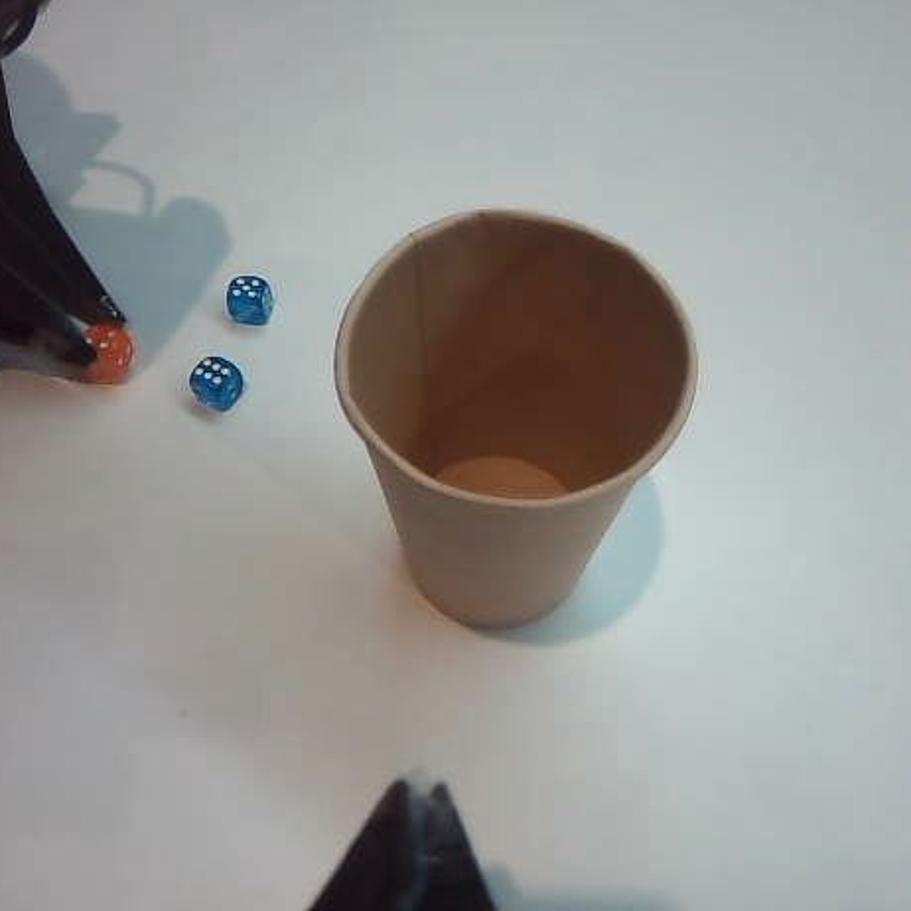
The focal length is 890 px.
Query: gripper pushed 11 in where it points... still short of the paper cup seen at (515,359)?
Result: no
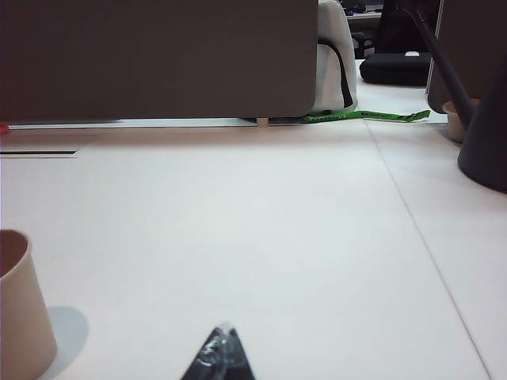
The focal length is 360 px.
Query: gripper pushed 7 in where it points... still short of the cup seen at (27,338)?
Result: no
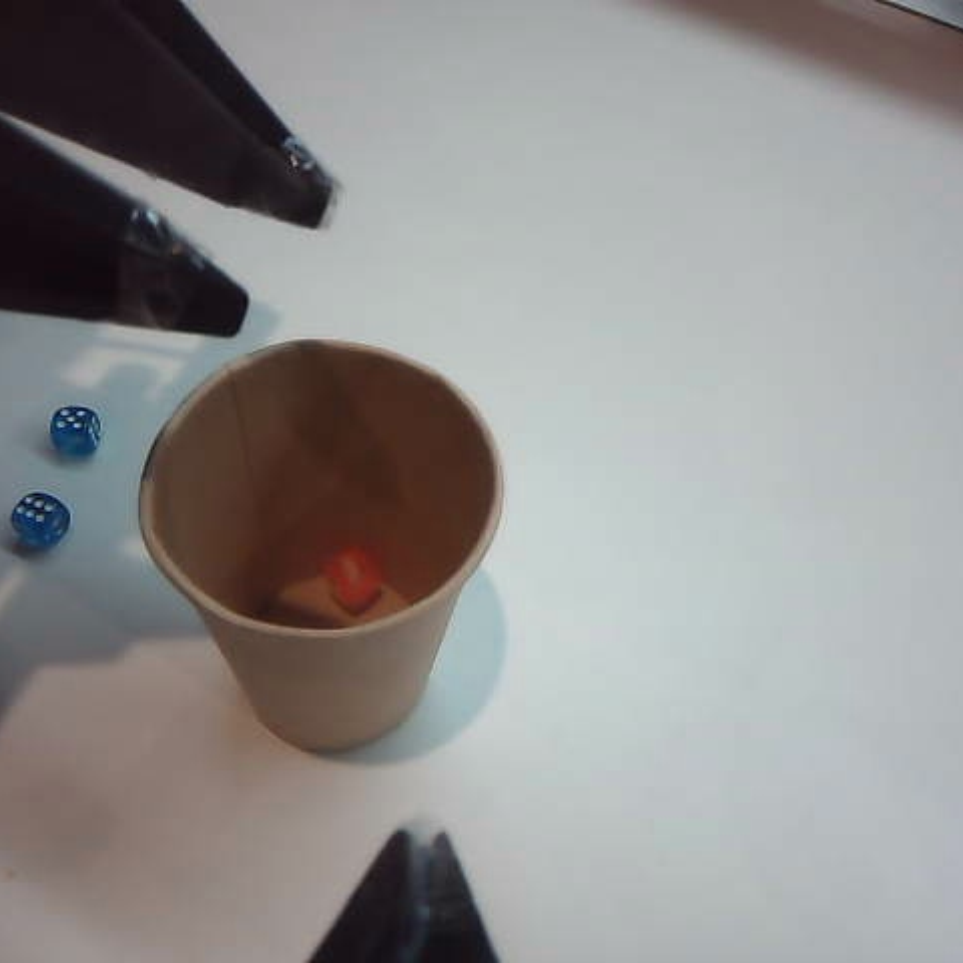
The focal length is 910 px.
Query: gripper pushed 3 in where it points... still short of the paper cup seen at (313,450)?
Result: yes
